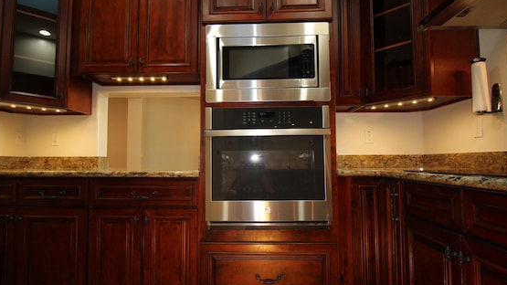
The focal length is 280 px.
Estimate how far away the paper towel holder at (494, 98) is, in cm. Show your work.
Opposite edges: (494, 83), (494, 113)
True size ≈ 17.0 cm
Apparent size = 113 - 83 = 30 px
Depth = focal length · true size / apparent size = 280 · 17.0 / 30 = 158.7 cm
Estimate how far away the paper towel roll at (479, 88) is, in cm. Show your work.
Opposite edges: (477, 57), (482, 113)
True size ≈ 31.4 cm
Apparent size = √((482 - 477)² + (113 - 57)²) = 56 px
Depth = focal length · true size / apparent size = 280 · 31.4 / 56 = 157.0 cm
